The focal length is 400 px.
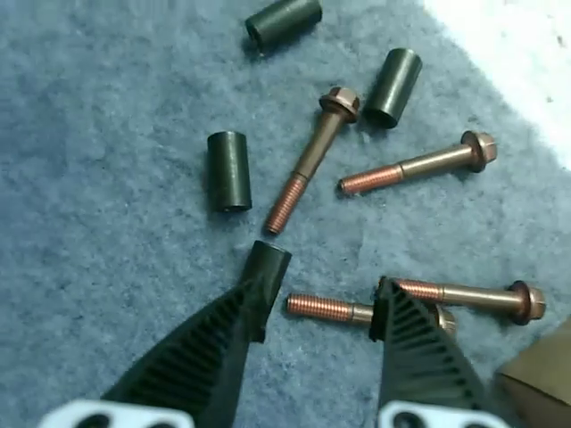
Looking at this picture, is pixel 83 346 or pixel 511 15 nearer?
pixel 83 346

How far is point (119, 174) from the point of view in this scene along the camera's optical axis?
0.612 ft

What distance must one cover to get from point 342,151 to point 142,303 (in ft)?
0.383

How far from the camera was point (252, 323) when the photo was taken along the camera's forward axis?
114mm

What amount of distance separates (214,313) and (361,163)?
11.7cm

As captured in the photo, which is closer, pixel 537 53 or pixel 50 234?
pixel 50 234

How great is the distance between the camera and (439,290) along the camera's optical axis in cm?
18.5

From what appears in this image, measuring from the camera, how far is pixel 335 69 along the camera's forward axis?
202mm

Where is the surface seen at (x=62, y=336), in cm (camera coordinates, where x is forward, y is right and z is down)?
(17.6, -10.1, 5.3)

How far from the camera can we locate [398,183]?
196 millimetres

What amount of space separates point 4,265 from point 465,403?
189 mm

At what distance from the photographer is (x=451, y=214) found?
19.7 cm

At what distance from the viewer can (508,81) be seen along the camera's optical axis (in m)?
0.209

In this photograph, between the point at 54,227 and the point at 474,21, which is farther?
the point at 474,21

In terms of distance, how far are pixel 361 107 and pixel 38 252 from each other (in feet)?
0.538

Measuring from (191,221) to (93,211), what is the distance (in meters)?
0.044

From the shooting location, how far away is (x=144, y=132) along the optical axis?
190 millimetres

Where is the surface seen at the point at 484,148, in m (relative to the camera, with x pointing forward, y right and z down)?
(0.185, 0.087, -0.030)

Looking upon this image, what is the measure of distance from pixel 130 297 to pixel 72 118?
0.088 m

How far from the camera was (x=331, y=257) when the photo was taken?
0.190m

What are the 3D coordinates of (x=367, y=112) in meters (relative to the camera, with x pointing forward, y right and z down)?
(0.194, 0.034, -0.049)
